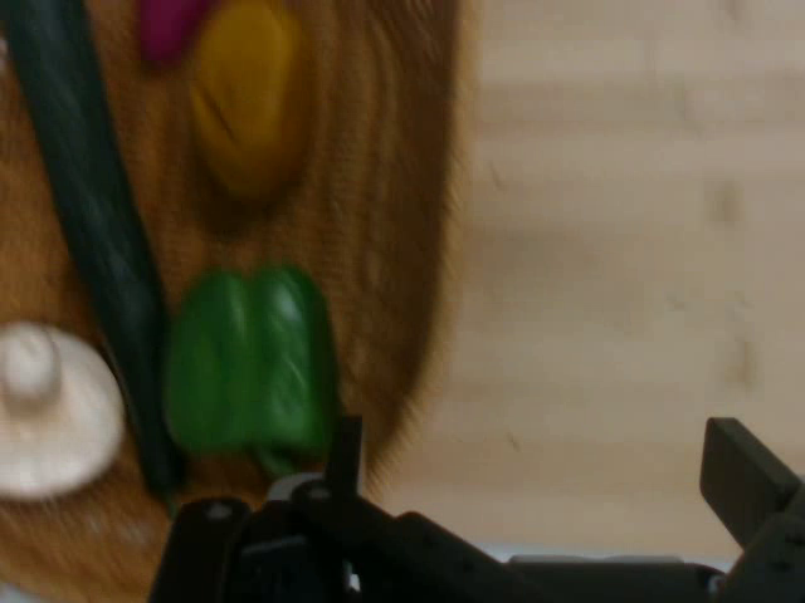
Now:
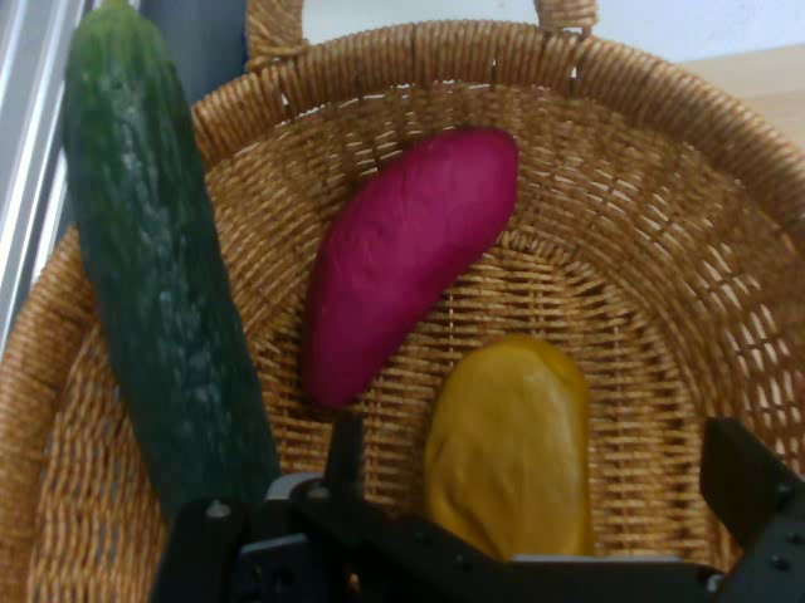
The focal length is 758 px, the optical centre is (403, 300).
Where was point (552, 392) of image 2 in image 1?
[275, 32]
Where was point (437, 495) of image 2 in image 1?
[196, 100]
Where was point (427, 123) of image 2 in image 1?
out of view
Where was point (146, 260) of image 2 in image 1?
out of view
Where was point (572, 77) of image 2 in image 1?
out of view
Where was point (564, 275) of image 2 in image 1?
out of view
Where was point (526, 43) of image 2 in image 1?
out of view
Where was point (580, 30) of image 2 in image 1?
out of view
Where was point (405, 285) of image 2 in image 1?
out of view
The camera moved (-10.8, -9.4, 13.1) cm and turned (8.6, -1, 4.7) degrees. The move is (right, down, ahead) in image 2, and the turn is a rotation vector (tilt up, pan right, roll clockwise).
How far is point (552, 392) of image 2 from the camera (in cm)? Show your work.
In image 1: (275, 32)
Lens distortion: small
With the camera's turn undone = (275, 32) rotated by (-8.6, 1, -4.7) degrees = (277, 165)
Parallax in x = 277 - 552 = -275 px
Pixels from centre = 277 - 403 = -126 px
Depth = (focal length · move right - pixels from centre · move ahead) / parallax = (758 · (-10.8) - (-126) · 13.1) / (-275) = (-8186.4 - (-1650.6)) / (-275) = -6535.8 / (-275) = 23.8 cm
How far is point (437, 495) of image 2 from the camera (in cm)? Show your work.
In image 1: (196, 100)
Lens distortion: small
With the camera's turn undone = (196, 100) rotated by (-8.6, 1, -4.7) degrees = (205, 235)
Parallax in y = 235 - 495 = -260 px
Pixels from centre = 235 - 300 = -65 px
Depth = (focal length · move down - pixels from centre · move ahead) / parallax = (758 · (-9.4) - (-65) · 13.1) / (-260) = (-7125.2 - (-851.5)) / (-260) = -6273.7 / (-260) = 24.1 cm
